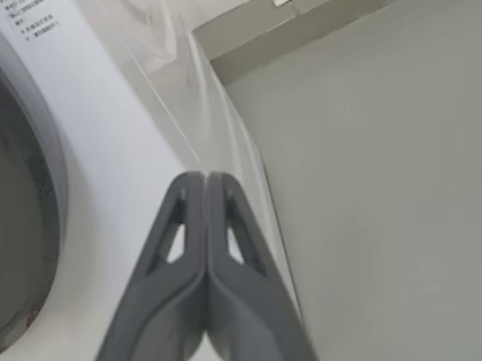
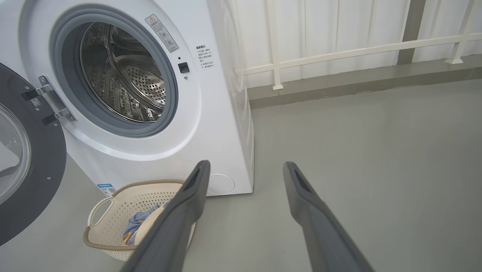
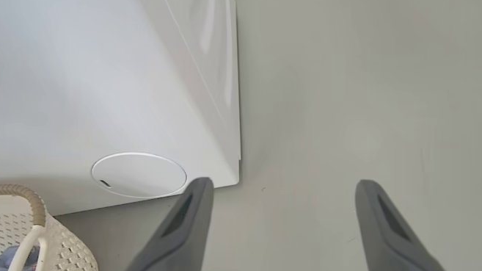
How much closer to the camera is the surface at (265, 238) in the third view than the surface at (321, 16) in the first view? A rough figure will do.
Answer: 70 centimeters.
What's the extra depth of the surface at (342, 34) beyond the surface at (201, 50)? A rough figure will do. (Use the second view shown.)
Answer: Approximately 70 centimeters.
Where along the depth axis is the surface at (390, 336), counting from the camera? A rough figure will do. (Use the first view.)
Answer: Approximately 62 centimeters.
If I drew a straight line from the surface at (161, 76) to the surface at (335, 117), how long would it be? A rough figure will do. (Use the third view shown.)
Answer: Approximately 28 centimeters.
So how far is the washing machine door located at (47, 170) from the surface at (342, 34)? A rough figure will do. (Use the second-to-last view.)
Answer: Approximately 145 centimeters.
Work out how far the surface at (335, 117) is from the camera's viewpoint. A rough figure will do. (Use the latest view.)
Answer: Approximately 50 centimeters.
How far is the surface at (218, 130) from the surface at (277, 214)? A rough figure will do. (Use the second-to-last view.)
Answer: Approximately 31 centimeters.
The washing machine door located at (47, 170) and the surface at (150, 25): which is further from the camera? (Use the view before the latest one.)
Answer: The washing machine door located at (47, 170).
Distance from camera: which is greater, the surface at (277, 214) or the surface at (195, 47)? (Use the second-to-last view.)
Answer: The surface at (277, 214).
